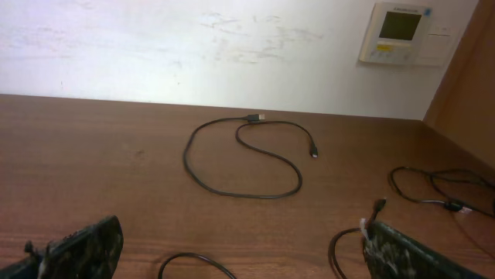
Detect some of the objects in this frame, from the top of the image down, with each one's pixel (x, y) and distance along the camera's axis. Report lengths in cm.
1. white wall thermostat: [395, 33]; 55.4 cm
2. black usb cable: [257, 119]; 56.1 cm
3. black usb cable: [452, 204]; 37.5 cm
4. black usb cable: [379, 204]; 36.1 cm

